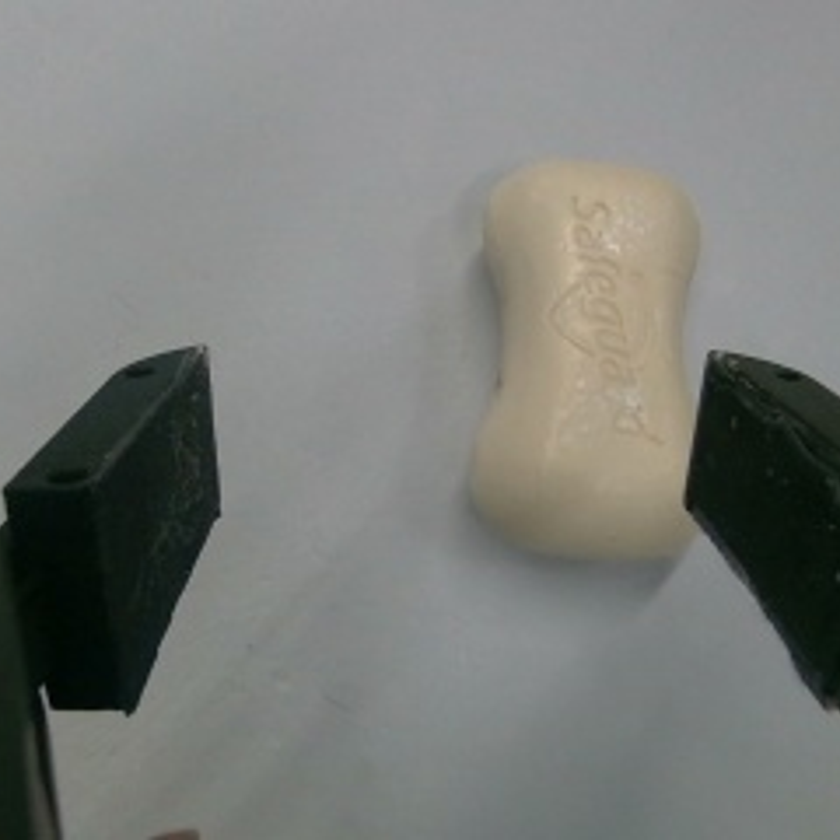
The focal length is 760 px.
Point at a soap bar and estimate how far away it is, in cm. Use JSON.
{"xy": [589, 229], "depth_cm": 16.5}
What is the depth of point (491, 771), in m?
0.159
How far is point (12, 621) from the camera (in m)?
0.064
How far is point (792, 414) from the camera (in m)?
0.087
